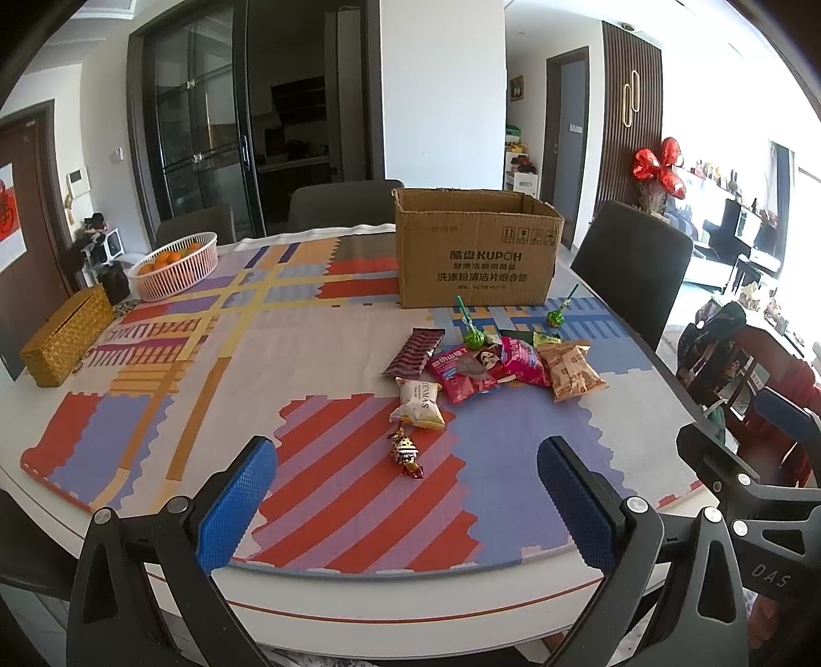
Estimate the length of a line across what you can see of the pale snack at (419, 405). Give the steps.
True size ≈ 4.5 cm
Opposite edges: (416, 426), (423, 381)
Size in pixels = √((423 − 416)² + (426 − 381)²) = 46 px
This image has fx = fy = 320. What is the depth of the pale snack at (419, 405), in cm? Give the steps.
Distance from the camera = focal length × true size / size in pixels = 320 × 4.5 / 46 = 31.3 cm
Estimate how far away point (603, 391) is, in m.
0.32
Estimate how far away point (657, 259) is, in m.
0.62
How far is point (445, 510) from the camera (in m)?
0.23
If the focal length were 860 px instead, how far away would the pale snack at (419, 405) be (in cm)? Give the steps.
Distance from the camera = focal length × true size / size in pixels = 860 × 4.5 / 46 = 84.1 cm
